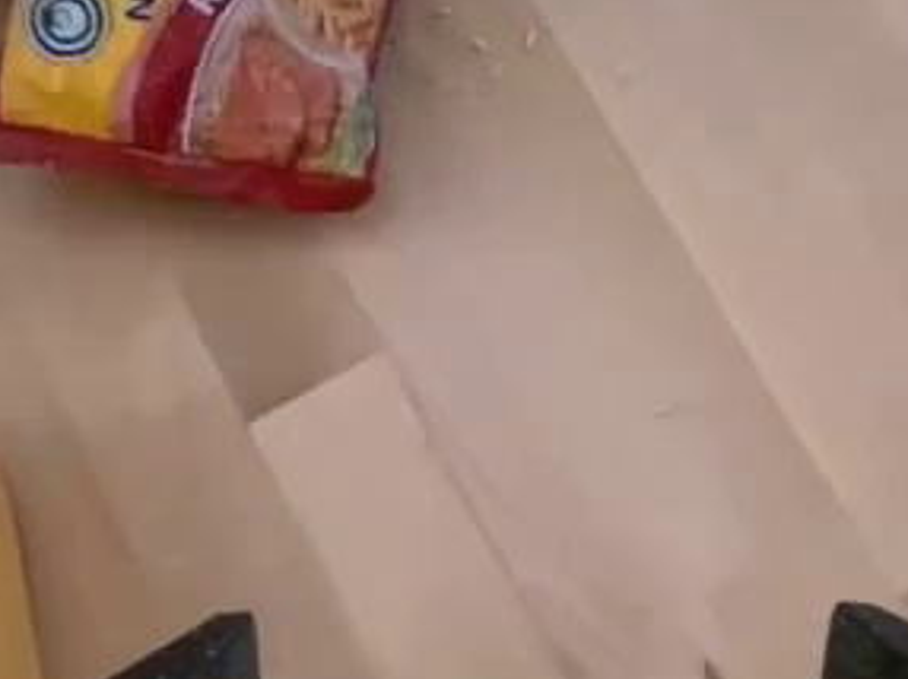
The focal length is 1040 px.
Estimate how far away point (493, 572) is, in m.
0.27
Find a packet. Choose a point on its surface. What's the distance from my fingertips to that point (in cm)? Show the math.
Where the fingertips would meet: at (547, 659), depth ≈ 10.9 cm
Packet: at (201, 20), depth ≈ 25.4 cm
Forward = object depth - fingertip depth = 25.4 - 10.9 = 14.5 cm
Right of the fingertips ≈ -7.1 cm
Down from the fingertips ≈ -13.2 cm
Straight-line distance = √(forward² + right² + down²) = √(14.5² + (-7.1)² + (-13.2)²) = 20.9 cm
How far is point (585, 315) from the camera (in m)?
0.28
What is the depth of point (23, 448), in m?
0.28
